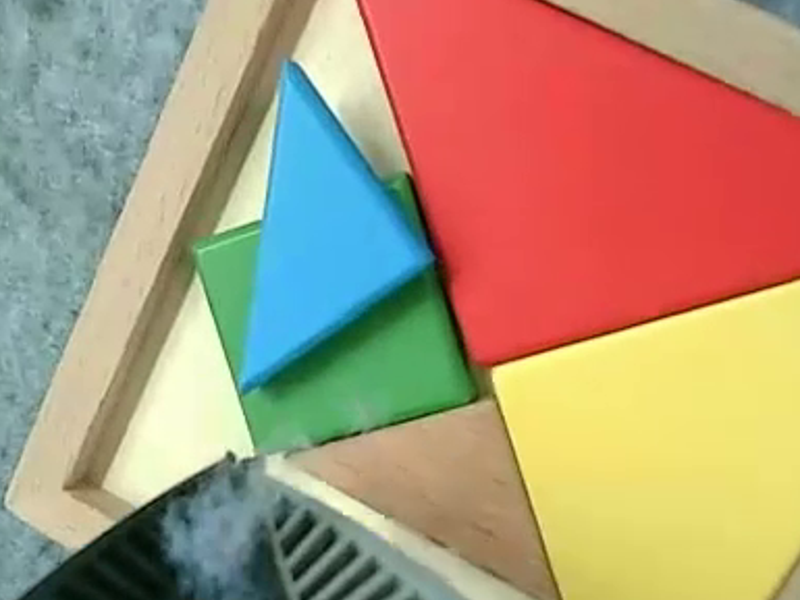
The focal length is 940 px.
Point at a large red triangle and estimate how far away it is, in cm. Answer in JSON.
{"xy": [605, 162], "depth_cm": 12.7}
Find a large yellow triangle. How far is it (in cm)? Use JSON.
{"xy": [709, 476], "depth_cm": 13.0}
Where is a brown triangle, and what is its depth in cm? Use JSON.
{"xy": [449, 484], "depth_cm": 14.0}
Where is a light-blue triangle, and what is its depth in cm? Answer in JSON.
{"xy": [325, 225], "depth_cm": 13.1}
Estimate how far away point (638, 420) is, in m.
0.131
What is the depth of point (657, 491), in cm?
13.2
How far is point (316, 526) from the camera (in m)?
0.114
